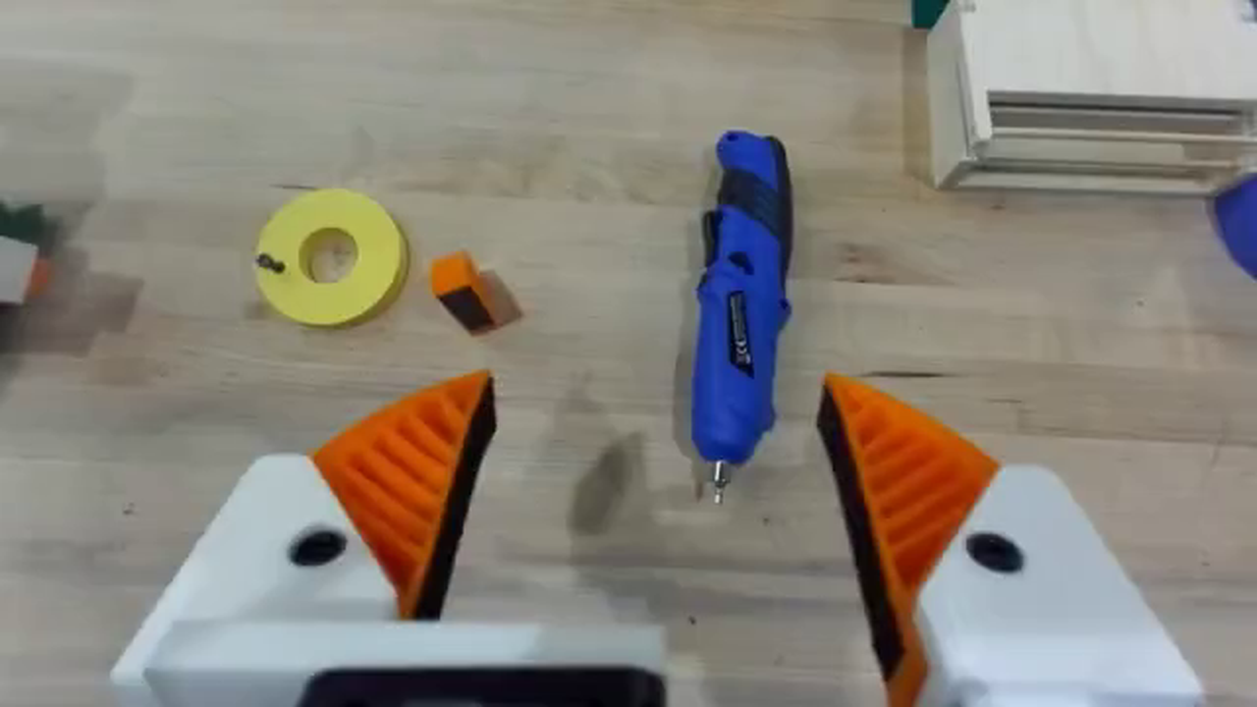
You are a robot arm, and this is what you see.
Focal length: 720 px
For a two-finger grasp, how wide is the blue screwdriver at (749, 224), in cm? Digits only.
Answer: 4.9
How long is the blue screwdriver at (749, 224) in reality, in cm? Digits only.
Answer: 20.1
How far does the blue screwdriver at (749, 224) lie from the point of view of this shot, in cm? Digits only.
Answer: 42.5
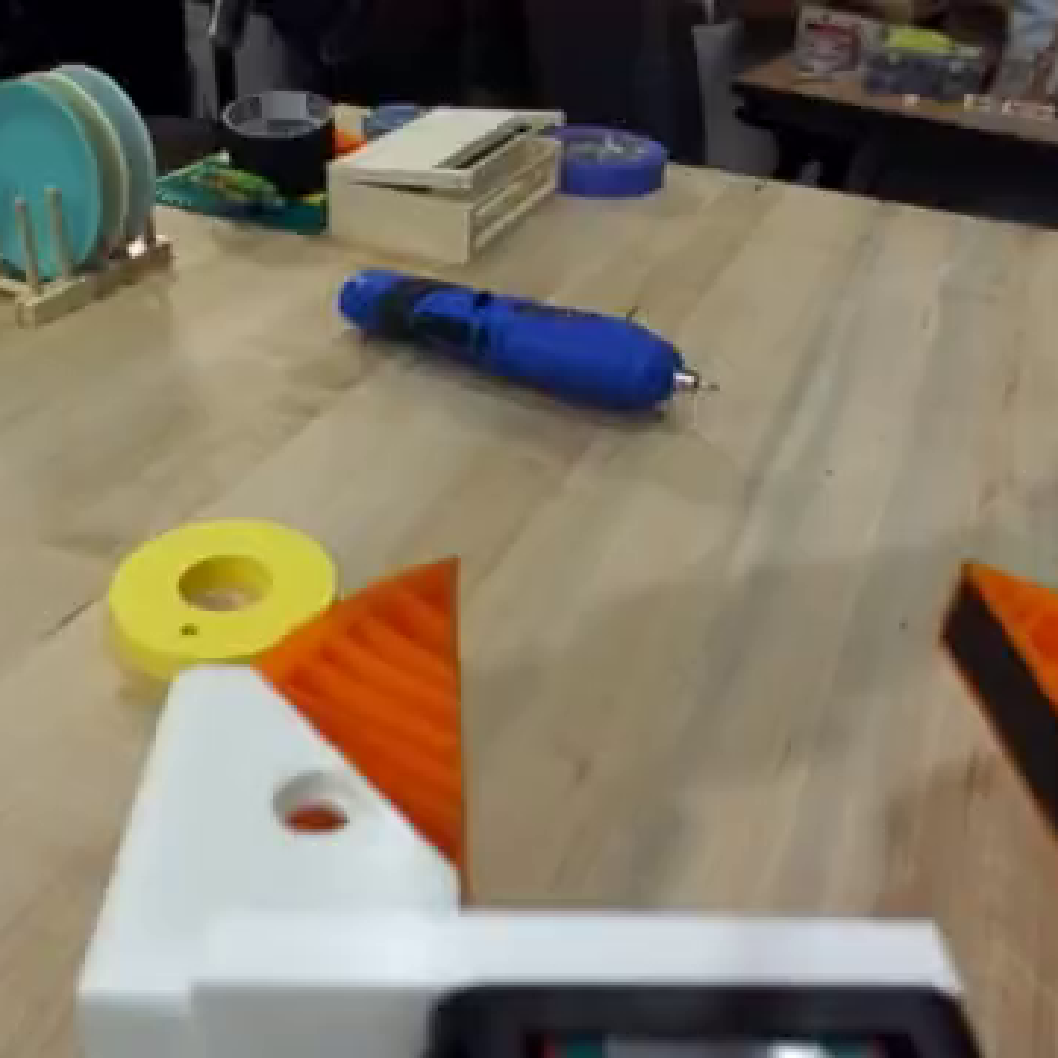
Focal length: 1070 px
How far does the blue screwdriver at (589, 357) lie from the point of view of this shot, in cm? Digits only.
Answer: 56.6
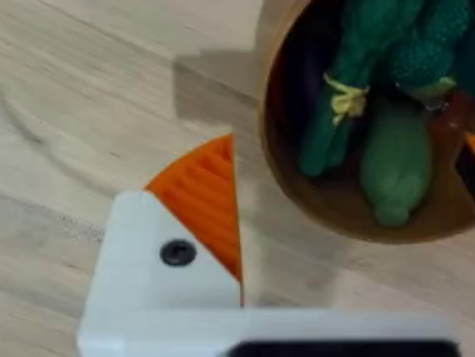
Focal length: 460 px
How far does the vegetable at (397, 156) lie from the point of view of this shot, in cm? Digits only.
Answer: 23.2
